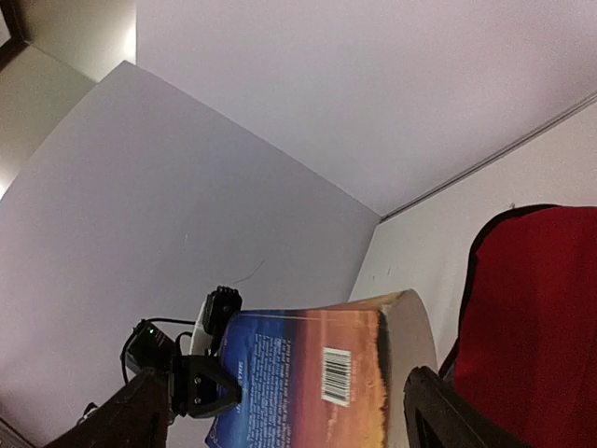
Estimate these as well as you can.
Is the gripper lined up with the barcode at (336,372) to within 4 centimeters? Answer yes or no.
No.
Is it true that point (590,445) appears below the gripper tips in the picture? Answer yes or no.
Yes.
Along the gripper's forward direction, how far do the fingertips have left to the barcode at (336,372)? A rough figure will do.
Approximately 6 centimeters.
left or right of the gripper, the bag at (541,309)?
Right.
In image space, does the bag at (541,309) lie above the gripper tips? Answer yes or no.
Yes.
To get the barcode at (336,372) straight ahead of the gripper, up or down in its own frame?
Down.
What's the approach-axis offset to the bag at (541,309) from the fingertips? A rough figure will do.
Approximately 8 centimeters.
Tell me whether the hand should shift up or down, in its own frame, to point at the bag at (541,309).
Down.
